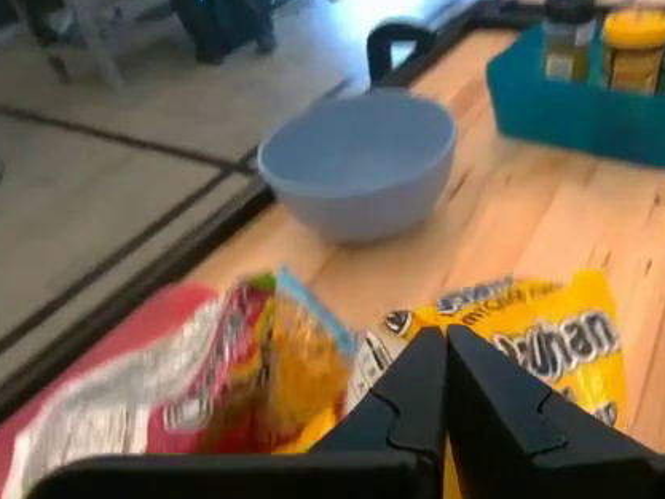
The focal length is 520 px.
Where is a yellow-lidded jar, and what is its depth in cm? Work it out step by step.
Position in the image: (638, 34)
Opposite edges: (630, 90), (641, 10)
Span in pixels = sqrt((641 - 630)**2 + (90 - 10)**2) = 81 px
Actual span ~ 5.8 cm
Depth = focal length * actual span / span in pixels = 520 * 5.8 / 81 = 37.2 cm
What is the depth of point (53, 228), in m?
2.14
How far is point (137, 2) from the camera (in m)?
3.40
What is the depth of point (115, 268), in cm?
188.2
